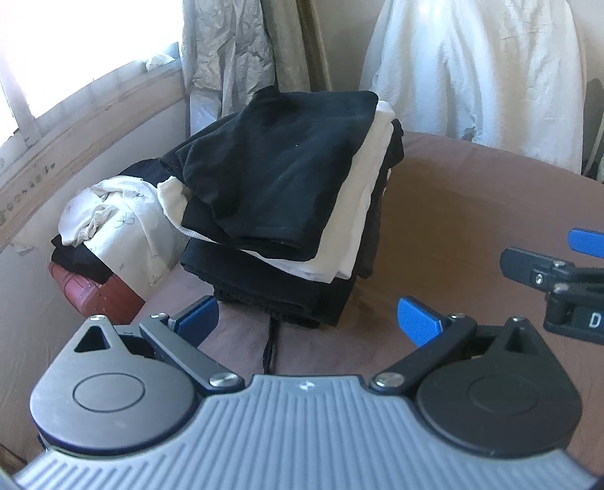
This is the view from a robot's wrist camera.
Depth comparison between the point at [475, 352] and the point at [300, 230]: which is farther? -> the point at [300, 230]
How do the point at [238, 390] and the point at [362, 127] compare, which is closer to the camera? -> the point at [238, 390]
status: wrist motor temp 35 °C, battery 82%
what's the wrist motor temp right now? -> 35 °C
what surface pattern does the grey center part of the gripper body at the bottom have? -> parallel ridges
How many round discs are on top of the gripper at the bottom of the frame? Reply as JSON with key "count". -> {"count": 2}
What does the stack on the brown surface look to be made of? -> It looks like folded fabric, probably clothing.
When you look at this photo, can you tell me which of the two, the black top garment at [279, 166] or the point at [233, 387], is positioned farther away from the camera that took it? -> the black top garment at [279, 166]
